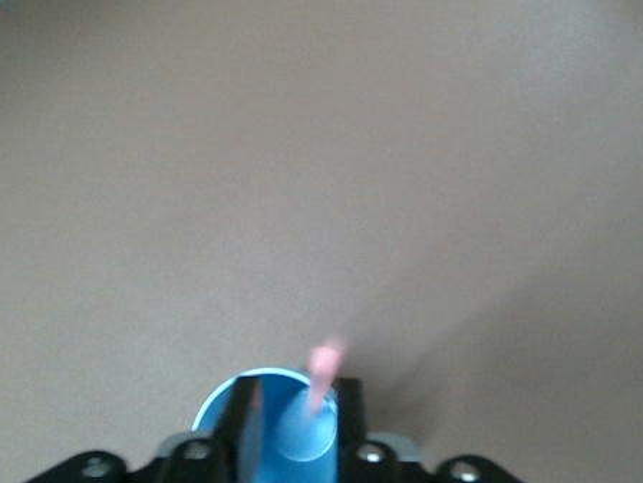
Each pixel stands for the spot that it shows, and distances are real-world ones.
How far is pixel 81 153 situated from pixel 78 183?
0.024 m

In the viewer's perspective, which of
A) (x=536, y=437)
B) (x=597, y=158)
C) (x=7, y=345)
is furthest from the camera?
(x=7, y=345)

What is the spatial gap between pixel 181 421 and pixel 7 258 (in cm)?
18.1

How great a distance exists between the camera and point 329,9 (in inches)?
16.57

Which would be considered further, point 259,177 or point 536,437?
point 259,177

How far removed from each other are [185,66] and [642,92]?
0.338 m

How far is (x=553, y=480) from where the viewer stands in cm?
34.5

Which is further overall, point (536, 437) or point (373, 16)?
point (373, 16)

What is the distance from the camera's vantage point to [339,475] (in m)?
0.114

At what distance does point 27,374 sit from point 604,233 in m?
0.411

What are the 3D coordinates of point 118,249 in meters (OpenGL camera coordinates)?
(-0.148, -0.005, -0.409)

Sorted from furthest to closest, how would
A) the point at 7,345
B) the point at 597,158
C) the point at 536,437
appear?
the point at 7,345
the point at 597,158
the point at 536,437

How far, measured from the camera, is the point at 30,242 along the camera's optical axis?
0.419 meters

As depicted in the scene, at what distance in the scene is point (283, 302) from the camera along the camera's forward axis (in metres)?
0.387

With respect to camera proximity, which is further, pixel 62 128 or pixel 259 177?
pixel 62 128

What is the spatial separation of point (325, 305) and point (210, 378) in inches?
3.63

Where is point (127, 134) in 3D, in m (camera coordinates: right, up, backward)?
(-0.149, 0.082, -0.424)

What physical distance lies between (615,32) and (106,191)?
393 mm

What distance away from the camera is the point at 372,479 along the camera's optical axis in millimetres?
111

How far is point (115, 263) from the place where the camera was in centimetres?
40.7

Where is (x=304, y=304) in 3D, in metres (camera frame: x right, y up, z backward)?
(-0.011, -0.042, -0.384)

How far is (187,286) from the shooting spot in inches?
15.64

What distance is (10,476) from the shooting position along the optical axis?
390mm
